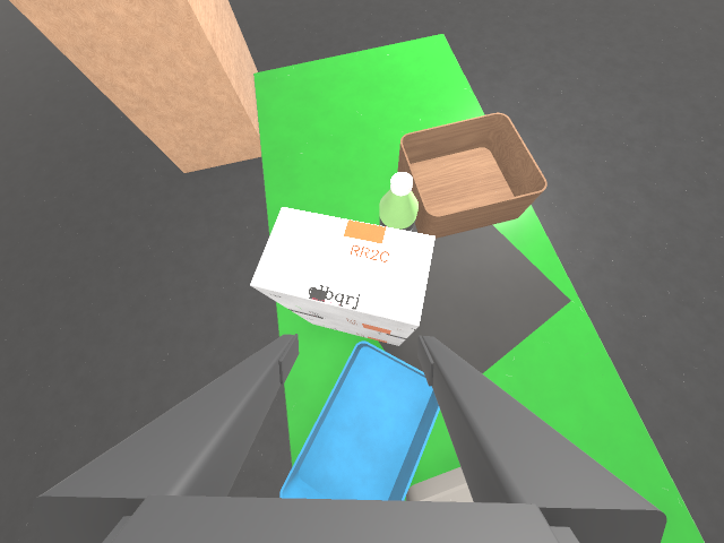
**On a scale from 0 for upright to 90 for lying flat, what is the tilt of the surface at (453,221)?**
0°

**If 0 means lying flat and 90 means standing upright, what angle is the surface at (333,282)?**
0°

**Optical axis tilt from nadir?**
20°

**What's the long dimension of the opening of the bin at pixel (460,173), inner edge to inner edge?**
8.5 inches

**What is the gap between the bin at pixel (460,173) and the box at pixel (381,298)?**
5.1 inches

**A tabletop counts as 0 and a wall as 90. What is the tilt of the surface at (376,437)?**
0°

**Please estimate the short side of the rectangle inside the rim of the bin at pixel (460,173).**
7.5 inches

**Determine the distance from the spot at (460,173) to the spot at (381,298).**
18.3 inches

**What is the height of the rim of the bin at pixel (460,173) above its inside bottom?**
3.4 inches

